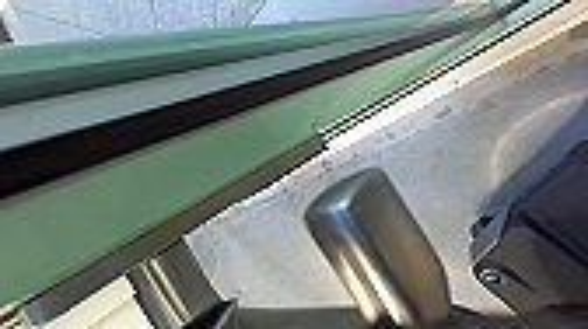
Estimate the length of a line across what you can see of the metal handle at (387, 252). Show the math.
Actual span ~ 4.6 cm
Edges: (341, 282), (421, 231)
Span in pixels = sqrt((421 - 341)**2 + (282 - 231)**2) = 95 px
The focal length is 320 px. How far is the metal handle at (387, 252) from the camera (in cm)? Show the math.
Distance = focal length * actual span / span in pixels = 320 * 4.6 / 95 = 15.5 cm
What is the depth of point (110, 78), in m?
0.155
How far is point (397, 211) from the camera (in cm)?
15.0
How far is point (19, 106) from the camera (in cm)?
12.5
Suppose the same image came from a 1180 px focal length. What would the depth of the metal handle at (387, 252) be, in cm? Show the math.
Distance = focal length * actual span / span in pixels = 1180 * 4.6 / 95 = 57.1 cm
